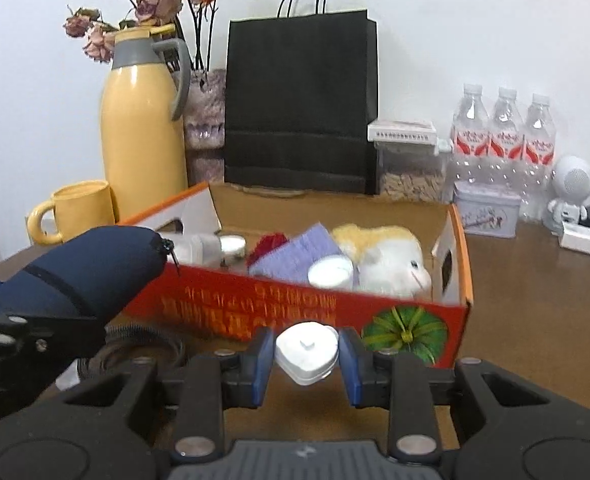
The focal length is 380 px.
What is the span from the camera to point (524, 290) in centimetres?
36.4

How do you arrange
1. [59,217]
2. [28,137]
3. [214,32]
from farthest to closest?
[28,137] → [214,32] → [59,217]

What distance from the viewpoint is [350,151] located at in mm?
569

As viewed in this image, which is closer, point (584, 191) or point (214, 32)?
point (584, 191)

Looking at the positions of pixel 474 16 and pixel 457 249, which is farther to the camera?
pixel 474 16

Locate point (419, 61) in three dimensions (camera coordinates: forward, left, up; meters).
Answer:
(0.581, -0.214, 0.312)

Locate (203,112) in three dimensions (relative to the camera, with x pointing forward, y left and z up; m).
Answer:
(0.630, 0.163, 0.224)

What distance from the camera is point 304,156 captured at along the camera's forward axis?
0.603 m

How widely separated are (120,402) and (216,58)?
0.763 m

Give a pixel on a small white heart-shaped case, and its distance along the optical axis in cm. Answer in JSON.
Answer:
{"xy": [307, 351], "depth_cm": 13.6}

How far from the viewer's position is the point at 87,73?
83.0 cm

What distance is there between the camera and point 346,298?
0.792ft

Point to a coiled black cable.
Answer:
[132,351]

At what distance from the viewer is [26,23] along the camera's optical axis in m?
0.850

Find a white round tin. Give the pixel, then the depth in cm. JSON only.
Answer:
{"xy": [332, 272], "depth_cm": 33.9}

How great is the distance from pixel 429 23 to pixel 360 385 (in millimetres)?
652

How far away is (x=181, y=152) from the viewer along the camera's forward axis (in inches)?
22.77

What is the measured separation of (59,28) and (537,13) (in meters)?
1.178

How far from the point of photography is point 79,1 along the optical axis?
760 mm

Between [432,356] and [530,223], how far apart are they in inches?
18.50

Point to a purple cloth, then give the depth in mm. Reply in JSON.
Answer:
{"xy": [296, 254], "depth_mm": 378}
